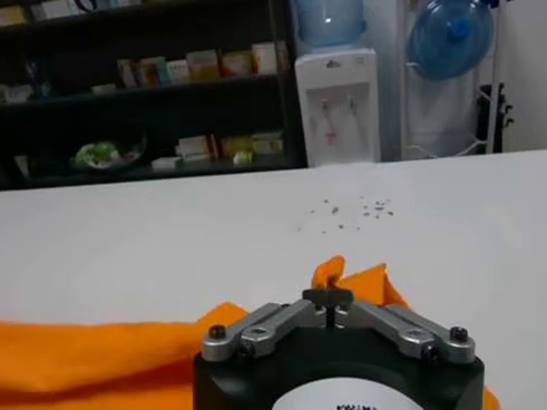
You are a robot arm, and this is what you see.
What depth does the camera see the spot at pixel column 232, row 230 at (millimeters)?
463
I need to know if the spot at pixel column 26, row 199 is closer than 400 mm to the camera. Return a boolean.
false
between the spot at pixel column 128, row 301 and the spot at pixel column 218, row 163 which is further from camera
spot at pixel column 218, row 163
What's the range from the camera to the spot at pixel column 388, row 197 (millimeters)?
463
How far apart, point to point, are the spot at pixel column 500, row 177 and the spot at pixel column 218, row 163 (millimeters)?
1448
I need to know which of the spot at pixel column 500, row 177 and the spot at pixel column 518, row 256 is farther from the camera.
spot at pixel column 500, row 177
